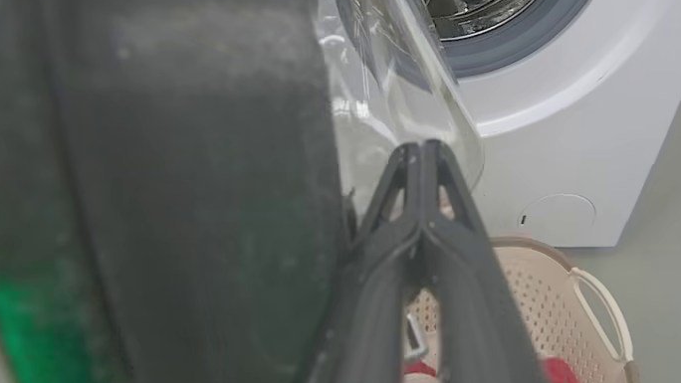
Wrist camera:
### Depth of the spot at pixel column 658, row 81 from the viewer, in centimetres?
50.9

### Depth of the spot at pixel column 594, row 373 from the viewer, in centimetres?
51.1

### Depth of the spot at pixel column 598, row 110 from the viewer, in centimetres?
54.7

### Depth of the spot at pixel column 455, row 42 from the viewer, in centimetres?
55.4

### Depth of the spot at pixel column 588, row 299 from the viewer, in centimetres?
67.0

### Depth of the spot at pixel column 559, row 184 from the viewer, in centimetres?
63.3

